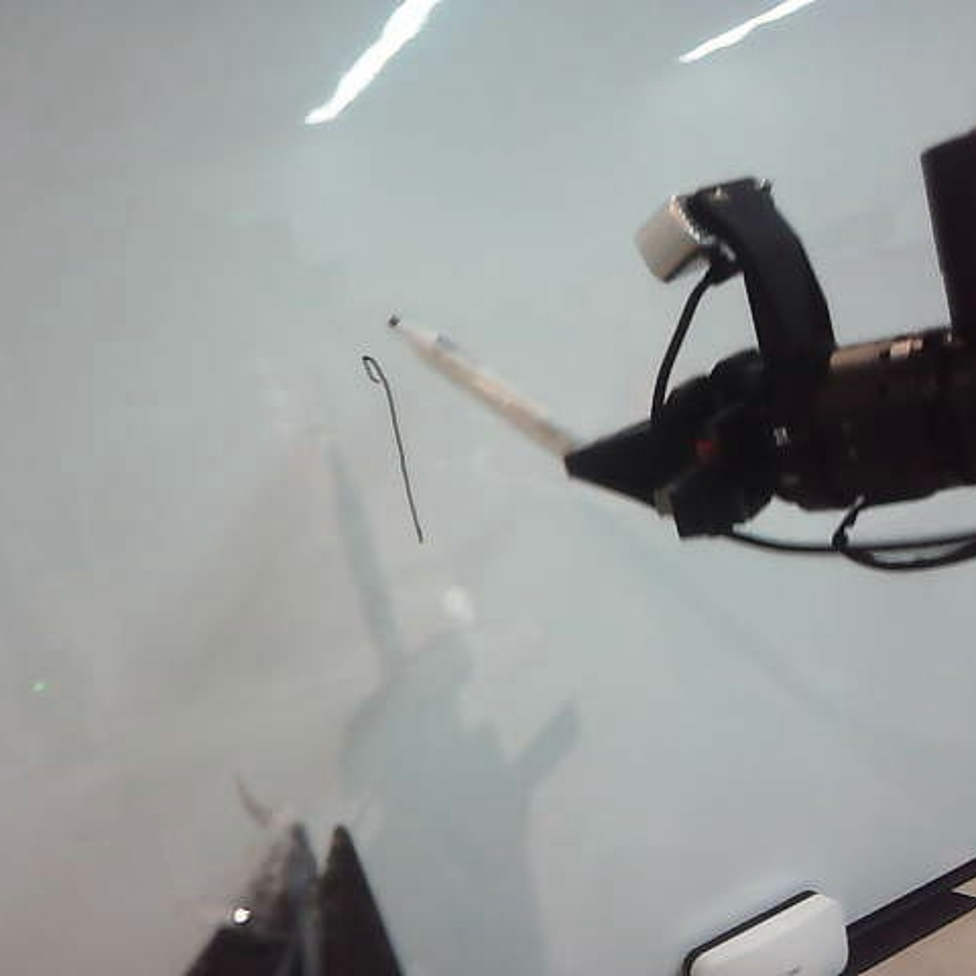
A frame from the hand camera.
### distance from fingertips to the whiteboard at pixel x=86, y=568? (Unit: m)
about 0.428m

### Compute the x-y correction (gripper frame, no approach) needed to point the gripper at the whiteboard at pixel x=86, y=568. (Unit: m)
0.163m to the left, 0.195m down

